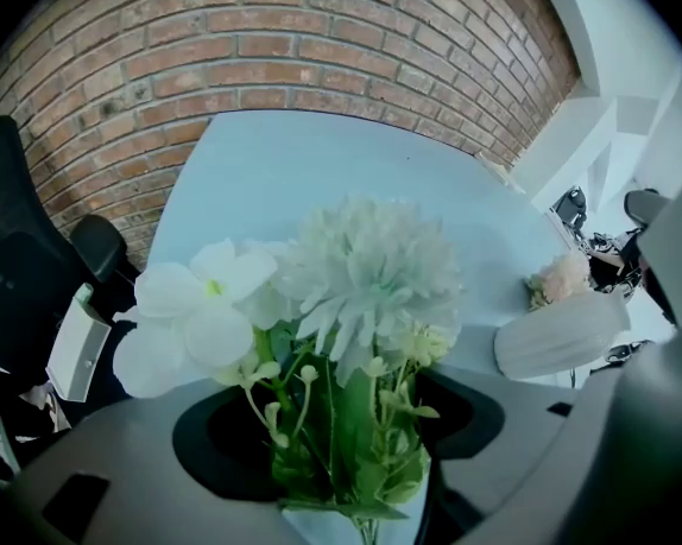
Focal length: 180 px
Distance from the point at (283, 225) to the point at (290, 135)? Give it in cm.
21

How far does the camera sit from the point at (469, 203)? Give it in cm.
28

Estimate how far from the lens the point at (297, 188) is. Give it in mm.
184

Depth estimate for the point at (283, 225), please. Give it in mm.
154

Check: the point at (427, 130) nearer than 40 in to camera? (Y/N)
Y

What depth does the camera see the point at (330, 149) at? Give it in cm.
25

